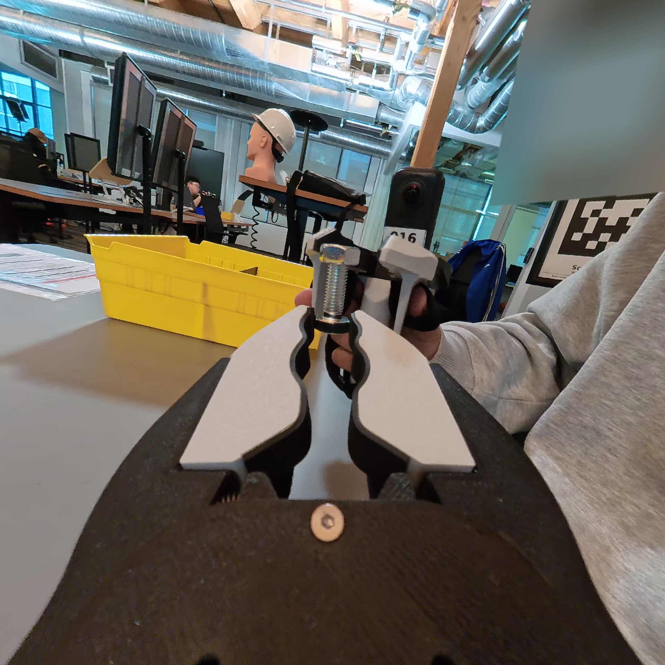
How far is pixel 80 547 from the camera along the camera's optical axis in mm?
50

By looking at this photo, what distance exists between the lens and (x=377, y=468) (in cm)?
7.1

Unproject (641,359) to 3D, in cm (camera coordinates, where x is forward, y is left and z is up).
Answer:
(21.2, -23.5, -2.1)

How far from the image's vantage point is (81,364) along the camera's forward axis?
0.883ft

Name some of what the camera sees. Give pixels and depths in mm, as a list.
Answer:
- yellow bin (187, 284): 336 mm
- silver hex bolt (334, 284): 128 mm
- grey table (72, 414): 211 mm
- printed sheet (39, 269): 478 mm
- grey sleeve (539, 360): 321 mm
- nut (330, 325): 131 mm

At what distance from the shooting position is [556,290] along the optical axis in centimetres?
34.2

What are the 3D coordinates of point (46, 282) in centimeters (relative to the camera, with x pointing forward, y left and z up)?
(43.6, 44.6, 7.8)

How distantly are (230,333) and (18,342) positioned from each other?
0.656ft

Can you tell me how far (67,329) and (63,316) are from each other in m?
0.042

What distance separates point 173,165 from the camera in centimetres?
124.1

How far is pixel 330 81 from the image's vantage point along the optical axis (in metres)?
3.875

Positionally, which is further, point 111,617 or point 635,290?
point 635,290

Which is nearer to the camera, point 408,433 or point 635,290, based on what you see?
point 408,433

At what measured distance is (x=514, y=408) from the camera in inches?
12.27

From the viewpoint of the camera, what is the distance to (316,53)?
3.756m

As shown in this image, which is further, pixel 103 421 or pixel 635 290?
pixel 635 290

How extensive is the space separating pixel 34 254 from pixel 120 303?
398 millimetres
